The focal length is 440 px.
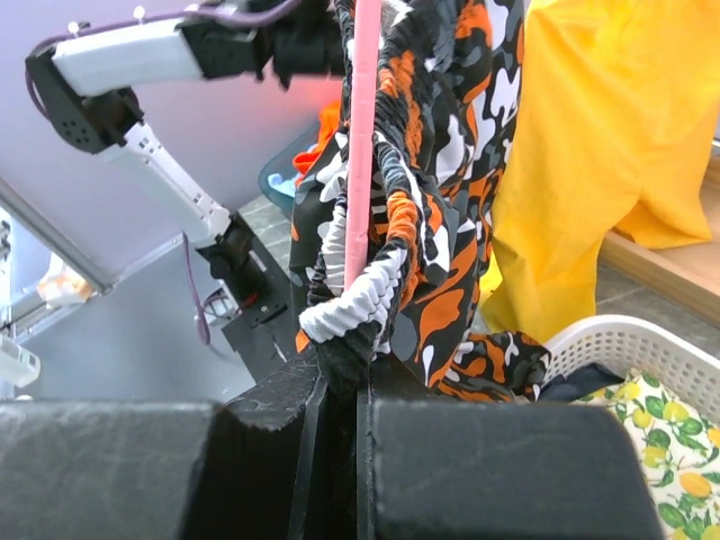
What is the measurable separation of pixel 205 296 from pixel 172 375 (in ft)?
0.522

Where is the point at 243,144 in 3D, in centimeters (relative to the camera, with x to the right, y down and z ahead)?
(-27.7, -27.2, 97.5)

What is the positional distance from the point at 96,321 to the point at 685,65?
1066 millimetres

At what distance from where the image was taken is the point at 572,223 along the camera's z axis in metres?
0.540

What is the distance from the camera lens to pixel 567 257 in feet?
1.895

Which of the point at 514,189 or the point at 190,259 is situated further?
the point at 190,259

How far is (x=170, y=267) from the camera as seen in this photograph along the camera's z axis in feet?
3.049

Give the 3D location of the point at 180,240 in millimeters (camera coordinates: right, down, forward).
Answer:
(-420, -61, 983)

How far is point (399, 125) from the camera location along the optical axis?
148 millimetres

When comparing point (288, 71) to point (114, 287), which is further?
point (114, 287)

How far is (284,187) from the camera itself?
33.82 inches

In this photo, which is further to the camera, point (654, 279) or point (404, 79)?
point (654, 279)

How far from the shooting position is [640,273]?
0.598m

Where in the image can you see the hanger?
[361,135]

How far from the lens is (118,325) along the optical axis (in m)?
0.847

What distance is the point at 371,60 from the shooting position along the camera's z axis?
0.295ft

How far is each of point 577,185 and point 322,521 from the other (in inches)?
20.71

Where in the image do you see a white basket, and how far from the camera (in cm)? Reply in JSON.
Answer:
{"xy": [585, 349], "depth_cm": 51.6}

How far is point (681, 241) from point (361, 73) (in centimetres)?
69.1
